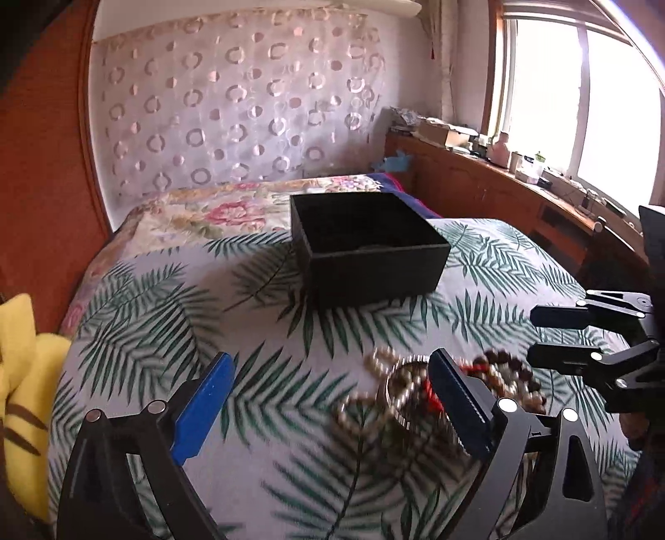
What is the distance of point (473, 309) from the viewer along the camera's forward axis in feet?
0.748

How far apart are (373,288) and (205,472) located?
19.1 centimetres

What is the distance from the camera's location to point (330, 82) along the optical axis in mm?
1549

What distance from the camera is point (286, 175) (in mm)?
1969

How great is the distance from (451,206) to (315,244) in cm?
157.7

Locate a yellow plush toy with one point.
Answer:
(20,385)

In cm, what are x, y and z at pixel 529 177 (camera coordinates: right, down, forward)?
(110.9, -59.2, 102.8)

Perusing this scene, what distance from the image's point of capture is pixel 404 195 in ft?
4.145

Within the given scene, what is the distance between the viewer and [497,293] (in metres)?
0.249

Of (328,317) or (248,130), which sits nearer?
(328,317)

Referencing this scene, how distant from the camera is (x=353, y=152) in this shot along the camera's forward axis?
1998mm

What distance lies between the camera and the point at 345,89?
5.322 feet

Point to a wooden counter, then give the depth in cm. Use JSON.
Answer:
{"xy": [520, 195], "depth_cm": 103.6}

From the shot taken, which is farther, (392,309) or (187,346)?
(392,309)

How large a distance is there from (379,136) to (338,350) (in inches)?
89.78

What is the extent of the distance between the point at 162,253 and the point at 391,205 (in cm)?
29.8

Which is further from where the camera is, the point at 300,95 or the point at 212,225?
the point at 300,95

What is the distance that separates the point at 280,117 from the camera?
1.642m

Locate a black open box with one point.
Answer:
[365,245]

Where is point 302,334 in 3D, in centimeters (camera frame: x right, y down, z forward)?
(-2.3, 4.1, 19.9)
